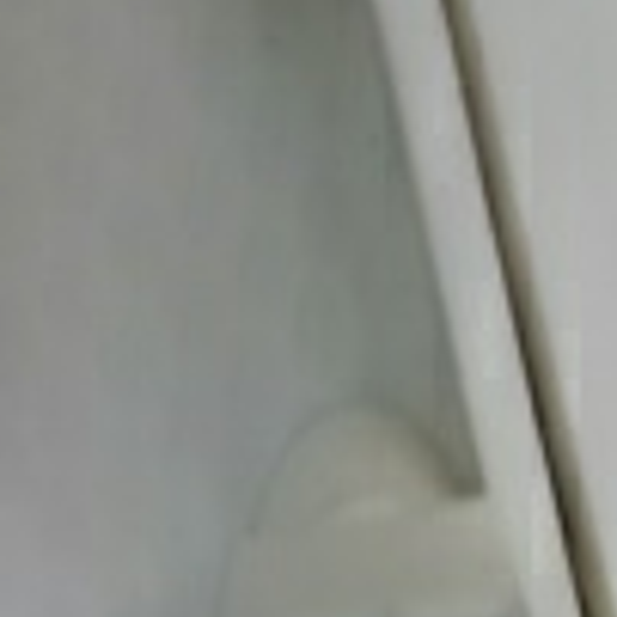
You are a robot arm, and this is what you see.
**Question:** distance camera the point at (100, 442)
No need to be exact.
**Answer:** Its depth is about 13 centimeters.

**Question:** How far is the point at (222, 265) from the point at (442, 216)? No need to be exact.
**Answer:** About 4 centimeters.

**Question:** Depth to the point at (229, 229), please. No need to be exact.
**Answer:** Maybe 13 centimeters.

**Question:** How far is the point at (277, 607) from where the picture was taken? No need to be exact.
**Answer:** It's 10 centimeters away.

**Question:** farther from camera: the point at (222, 265) than the point at (442, 216)?
**Answer:** yes

**Question:** Is the point at (595, 229) set back farther from the camera than the point at (235, 119)?
**Answer:** no

